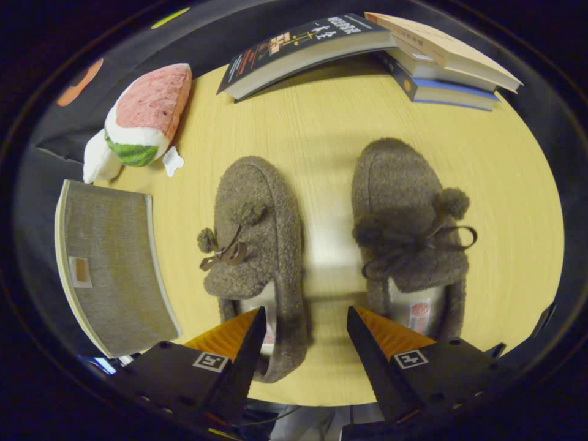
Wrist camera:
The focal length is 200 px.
Comparing how far pixel (327,356) and pixel (374,209) are from the camera, the farther is pixel (327,356).
In the comparison between pixel (274,86) and pixel (353,148), the closer to the camera is pixel (353,148).
The photo places pixel (223,146) at a depth of 25 centimetres.
The vector from pixel (274,86) to pixel (194,160) has a length of 18 centimetres.
The Euclidean distance from pixel (223,146) to pixel (327,356) measures 32 centimetres.
Given pixel (194,160) and pixel (353,140), the farther one from the lens is pixel (194,160).
Pixel (353,148) and pixel (374,209) are 10 centimetres apart.
